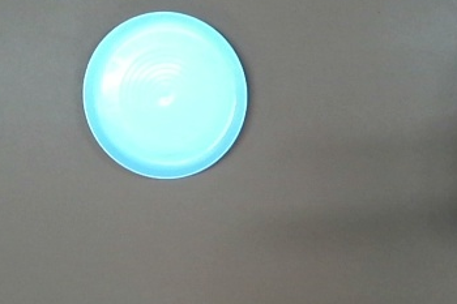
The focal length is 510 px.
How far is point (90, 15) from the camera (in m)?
0.57
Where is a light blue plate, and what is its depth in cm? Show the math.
Pixel: (163, 77)
Edges: (164, 12), (164, 178)
Span in the image = 178 - 12 = 166 px
True span ≈ 18.5 cm
Distance = focal length * true span / span in the image = 510 * 18.5 / 166 = 56.8 cm
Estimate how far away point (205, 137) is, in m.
0.59
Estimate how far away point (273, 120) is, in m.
0.59
